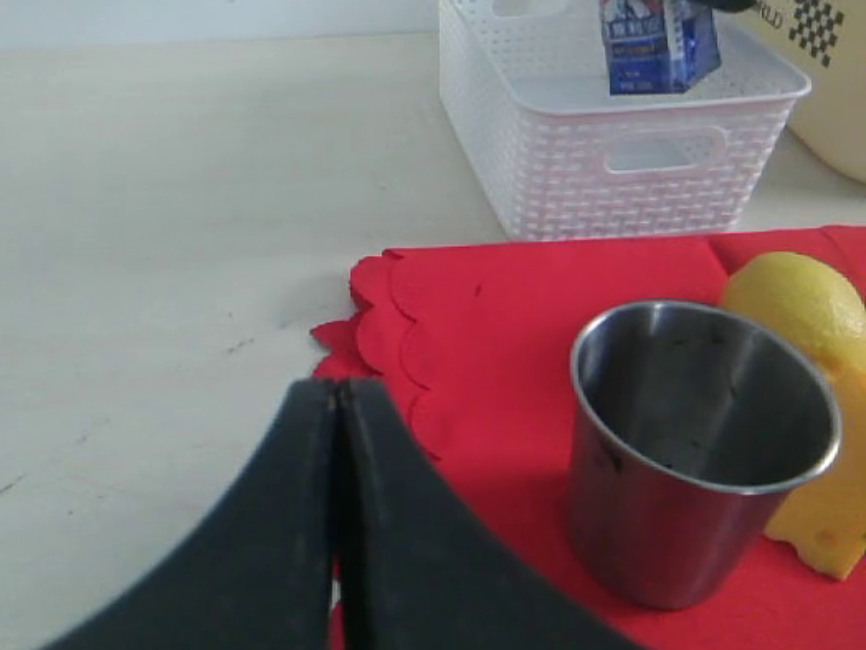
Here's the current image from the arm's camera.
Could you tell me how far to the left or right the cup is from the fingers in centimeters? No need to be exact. Right 13 centimeters.
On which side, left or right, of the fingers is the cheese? Right.
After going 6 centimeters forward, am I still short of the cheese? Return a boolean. True
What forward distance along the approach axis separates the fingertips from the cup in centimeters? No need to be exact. Approximately 15 centimeters.
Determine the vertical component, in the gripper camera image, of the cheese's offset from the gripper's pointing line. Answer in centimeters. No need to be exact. Down 13 centimeters.
